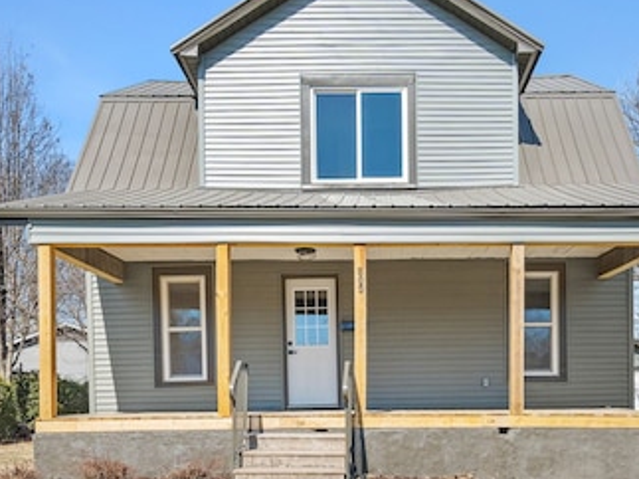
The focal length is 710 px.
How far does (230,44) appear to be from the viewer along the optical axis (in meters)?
10.8

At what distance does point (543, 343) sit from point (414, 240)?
3.57 m

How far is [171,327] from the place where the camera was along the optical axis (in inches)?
427

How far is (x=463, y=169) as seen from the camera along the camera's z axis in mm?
10654

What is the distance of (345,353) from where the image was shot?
10750 mm

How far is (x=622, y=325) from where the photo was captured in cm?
1095

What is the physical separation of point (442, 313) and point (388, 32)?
4363mm

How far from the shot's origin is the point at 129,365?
1068cm

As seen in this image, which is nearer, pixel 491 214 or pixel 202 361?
pixel 491 214

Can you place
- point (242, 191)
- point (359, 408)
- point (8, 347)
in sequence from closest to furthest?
point (359, 408) < point (242, 191) < point (8, 347)

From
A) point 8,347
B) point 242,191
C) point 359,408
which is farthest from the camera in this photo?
point 8,347

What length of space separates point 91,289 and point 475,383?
6037mm

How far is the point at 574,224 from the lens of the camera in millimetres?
8757

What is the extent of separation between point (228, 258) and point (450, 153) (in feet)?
13.1

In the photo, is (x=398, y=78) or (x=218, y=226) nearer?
(x=218, y=226)

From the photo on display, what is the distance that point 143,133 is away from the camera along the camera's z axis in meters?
11.5

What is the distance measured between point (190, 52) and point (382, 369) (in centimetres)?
553

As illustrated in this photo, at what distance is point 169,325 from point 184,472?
3170 millimetres

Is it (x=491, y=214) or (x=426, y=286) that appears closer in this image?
(x=491, y=214)

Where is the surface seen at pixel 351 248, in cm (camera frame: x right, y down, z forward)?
(42, 12, 930)

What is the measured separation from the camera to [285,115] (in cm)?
1065

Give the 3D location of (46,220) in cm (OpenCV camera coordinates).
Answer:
(-327, -22, 852)

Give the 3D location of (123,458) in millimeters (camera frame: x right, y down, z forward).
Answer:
(-2323, 2598, 8308)
